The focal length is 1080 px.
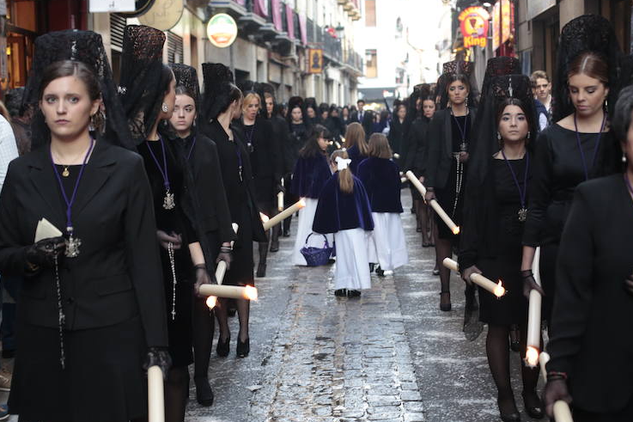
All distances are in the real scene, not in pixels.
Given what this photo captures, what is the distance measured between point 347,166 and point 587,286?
7338 millimetres

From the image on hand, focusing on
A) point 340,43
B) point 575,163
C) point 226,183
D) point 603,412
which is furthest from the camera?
point 340,43

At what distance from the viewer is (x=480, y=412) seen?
20.9 feet

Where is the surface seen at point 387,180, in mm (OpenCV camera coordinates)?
(817, -354, 12380)

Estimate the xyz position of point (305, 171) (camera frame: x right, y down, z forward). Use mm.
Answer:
(-139, -492, 13475)

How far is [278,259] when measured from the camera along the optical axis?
13.7 meters

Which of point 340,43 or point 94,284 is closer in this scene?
point 94,284

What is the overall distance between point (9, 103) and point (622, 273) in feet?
20.2

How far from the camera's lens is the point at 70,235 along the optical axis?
3788mm

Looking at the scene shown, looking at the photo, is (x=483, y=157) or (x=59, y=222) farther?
(x=483, y=157)

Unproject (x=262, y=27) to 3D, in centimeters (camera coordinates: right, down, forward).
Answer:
(-170, -577, 3406)

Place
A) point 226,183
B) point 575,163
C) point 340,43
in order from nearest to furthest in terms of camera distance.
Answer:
point 575,163, point 226,183, point 340,43

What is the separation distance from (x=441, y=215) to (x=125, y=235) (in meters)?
4.71

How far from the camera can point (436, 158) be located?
33.3ft

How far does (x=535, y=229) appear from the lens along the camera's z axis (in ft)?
17.5

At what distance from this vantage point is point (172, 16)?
18841 mm

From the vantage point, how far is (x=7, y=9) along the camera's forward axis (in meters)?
14.0

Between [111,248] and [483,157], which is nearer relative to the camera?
[111,248]

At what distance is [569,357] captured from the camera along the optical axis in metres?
3.54

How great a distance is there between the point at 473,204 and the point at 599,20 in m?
1.46

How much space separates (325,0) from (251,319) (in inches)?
1849

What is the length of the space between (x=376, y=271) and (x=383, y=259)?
1.62ft

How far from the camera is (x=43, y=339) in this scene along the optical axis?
3845 mm
